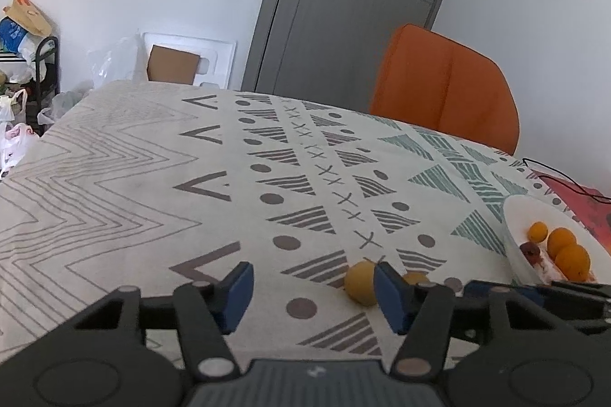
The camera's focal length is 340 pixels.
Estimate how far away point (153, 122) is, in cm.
30.5
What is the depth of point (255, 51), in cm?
150.5
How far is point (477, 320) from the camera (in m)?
0.087
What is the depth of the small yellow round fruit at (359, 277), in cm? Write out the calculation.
Real span ≈ 2.6 cm
Opposite edges: (358, 262), (361, 304)
Span in the image = sqrt((361 - 358)^2 + (304 - 262)^2) = 42 px
Distance from the camera = focal length * real span / span in the image = 340 * 2.6 / 42 = 21.0 cm
